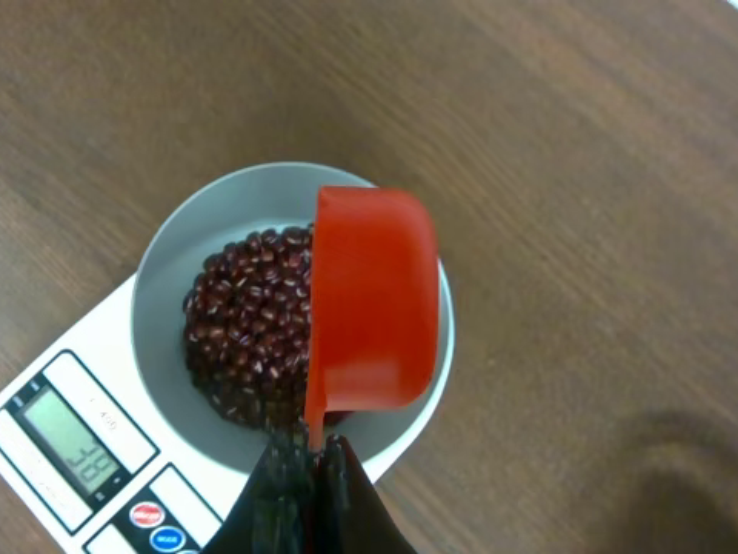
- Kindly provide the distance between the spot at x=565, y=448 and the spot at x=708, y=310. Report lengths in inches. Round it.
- 5 in.
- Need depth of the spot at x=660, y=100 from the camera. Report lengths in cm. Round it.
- 35 cm.
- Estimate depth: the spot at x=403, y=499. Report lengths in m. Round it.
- 0.26 m.
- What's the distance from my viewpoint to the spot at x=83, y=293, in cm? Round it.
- 25 cm.
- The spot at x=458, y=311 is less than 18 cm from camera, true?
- No.
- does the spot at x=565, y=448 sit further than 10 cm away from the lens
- Yes.
